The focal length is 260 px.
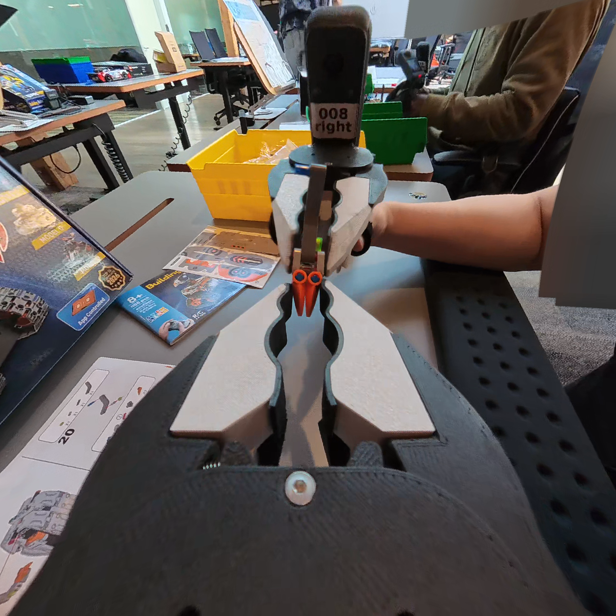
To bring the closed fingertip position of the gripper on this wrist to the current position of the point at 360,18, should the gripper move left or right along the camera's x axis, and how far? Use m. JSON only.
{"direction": "right", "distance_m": 0.034}

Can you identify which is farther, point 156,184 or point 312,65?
point 156,184

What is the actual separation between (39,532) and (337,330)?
257mm

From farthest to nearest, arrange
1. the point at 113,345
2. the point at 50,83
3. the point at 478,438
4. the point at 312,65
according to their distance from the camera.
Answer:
the point at 50,83, the point at 113,345, the point at 312,65, the point at 478,438

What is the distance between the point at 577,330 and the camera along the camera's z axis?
116.9cm

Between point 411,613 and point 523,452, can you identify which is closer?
point 411,613

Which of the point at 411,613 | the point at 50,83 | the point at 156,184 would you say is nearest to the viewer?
the point at 411,613

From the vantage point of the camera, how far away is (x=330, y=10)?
166 mm

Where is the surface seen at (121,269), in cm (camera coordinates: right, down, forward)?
(-23.9, -4.9, 33.1)

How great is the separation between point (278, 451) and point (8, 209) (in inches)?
13.31

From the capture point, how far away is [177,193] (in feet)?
1.925

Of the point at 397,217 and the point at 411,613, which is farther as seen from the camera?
the point at 397,217

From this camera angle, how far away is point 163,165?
2.812m

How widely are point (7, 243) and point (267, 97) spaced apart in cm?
115.1

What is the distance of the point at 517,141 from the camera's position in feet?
2.533

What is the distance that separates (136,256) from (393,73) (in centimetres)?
189.2

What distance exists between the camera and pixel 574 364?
1034 millimetres

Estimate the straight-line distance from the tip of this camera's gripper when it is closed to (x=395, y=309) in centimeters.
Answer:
20.3

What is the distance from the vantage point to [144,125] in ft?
13.850

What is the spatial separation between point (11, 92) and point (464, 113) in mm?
2292

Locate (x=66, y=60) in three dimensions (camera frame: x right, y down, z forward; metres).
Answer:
(-1.611, -1.653, 1.724)

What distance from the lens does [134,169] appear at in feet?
9.193

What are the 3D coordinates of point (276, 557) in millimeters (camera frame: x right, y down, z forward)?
(-5, 41, 42)

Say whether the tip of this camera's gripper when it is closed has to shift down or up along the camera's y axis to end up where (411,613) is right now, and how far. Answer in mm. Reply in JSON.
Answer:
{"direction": "down", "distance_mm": 58}

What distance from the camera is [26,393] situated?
232mm

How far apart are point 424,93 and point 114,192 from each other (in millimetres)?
876

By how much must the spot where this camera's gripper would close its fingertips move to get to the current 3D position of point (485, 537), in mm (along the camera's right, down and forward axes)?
(31, 53, -109)
